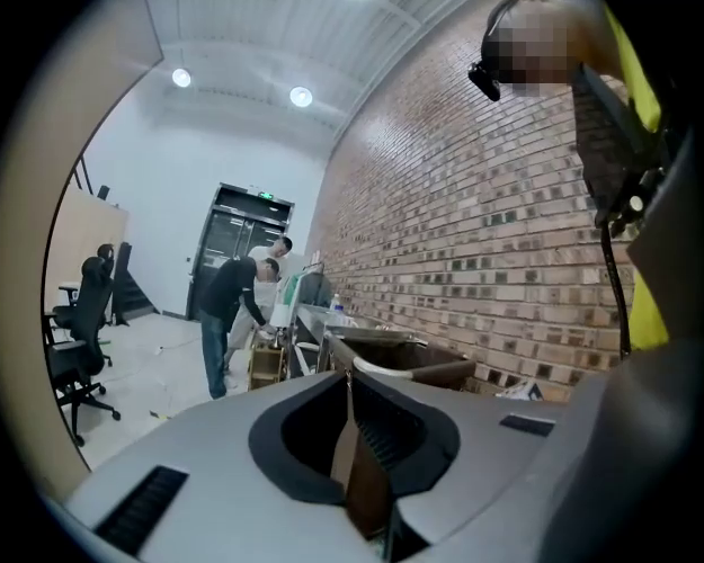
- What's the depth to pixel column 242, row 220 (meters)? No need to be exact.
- Its depth is about 3.63 m.
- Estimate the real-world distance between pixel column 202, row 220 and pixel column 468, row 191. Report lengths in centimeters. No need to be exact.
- 483 cm
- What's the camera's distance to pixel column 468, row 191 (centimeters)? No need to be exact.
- Estimated at 68 cm.
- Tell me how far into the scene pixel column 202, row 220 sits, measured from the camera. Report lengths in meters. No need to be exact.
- Close to 3.10 m.
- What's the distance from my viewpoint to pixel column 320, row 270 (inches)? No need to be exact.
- The camera is 71 in from pixel column 320, row 270.
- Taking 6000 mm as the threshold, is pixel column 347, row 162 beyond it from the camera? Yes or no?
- no
